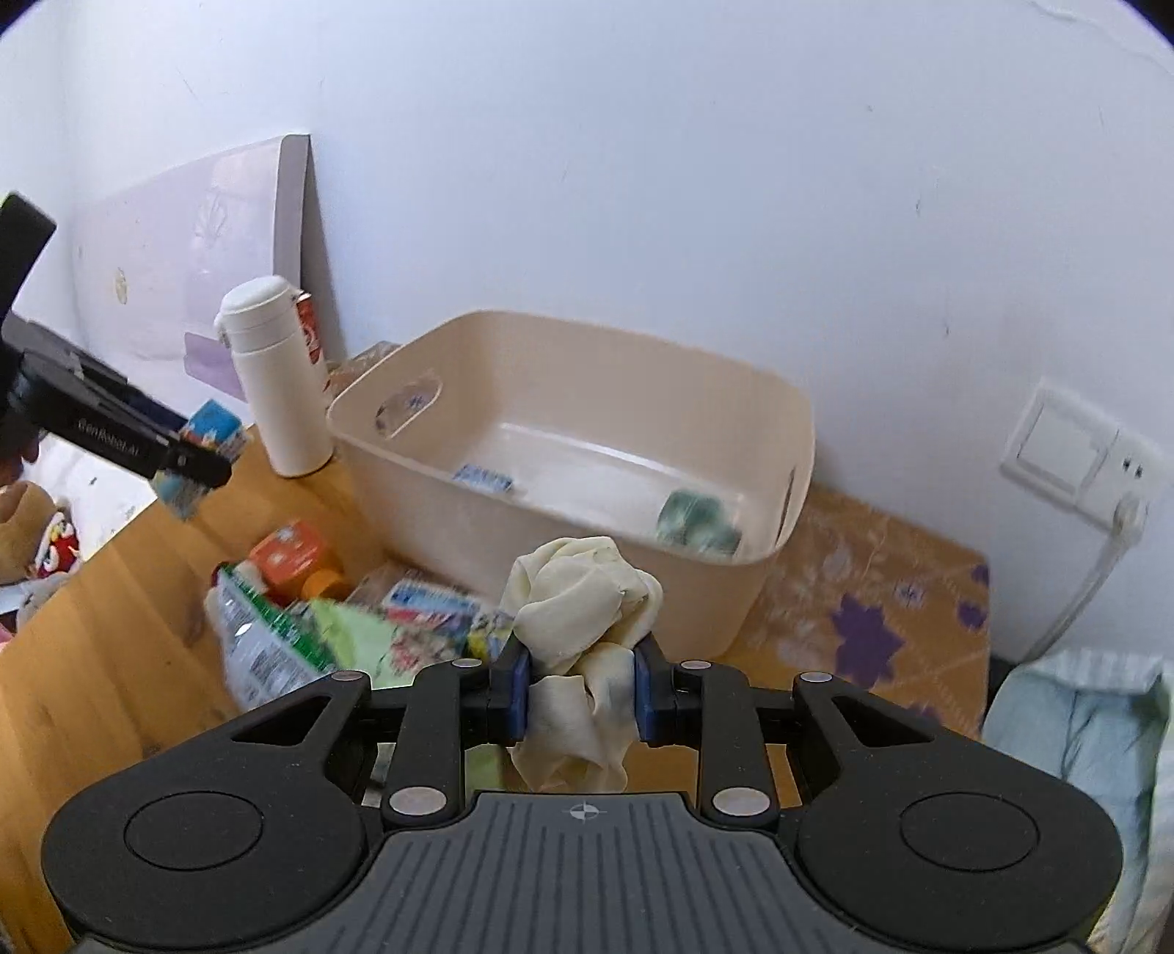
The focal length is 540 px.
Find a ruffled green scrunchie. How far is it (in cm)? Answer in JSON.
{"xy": [694, 518], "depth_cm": 38.1}
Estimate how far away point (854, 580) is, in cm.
36.8
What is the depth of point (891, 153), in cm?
27.2
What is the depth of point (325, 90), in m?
0.426
